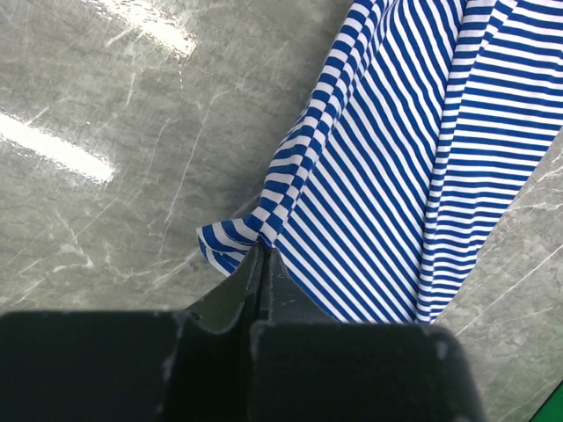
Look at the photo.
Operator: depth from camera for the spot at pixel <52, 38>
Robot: 0.186 metres
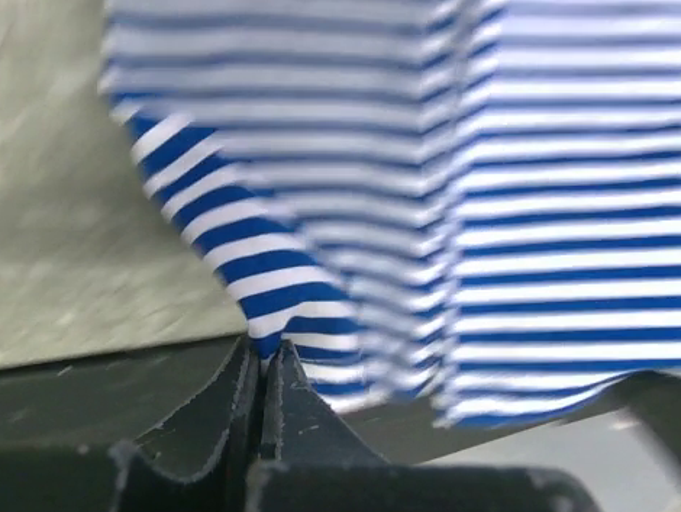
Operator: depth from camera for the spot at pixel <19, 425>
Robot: 0.186 metres
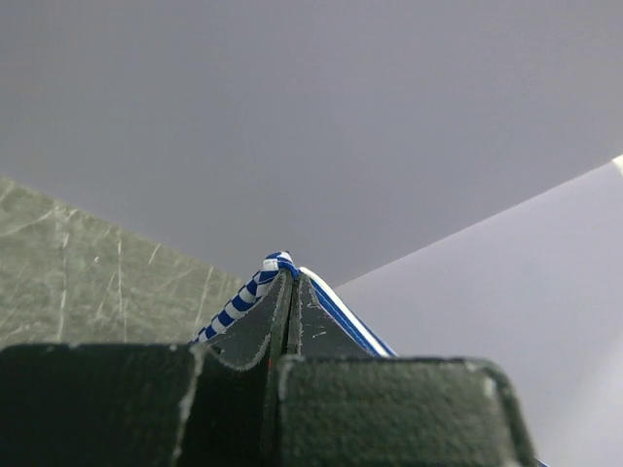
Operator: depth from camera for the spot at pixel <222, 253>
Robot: 0.905 metres
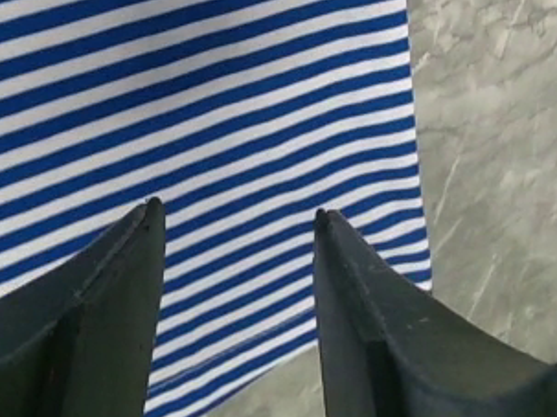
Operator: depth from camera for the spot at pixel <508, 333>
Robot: 0.362 metres
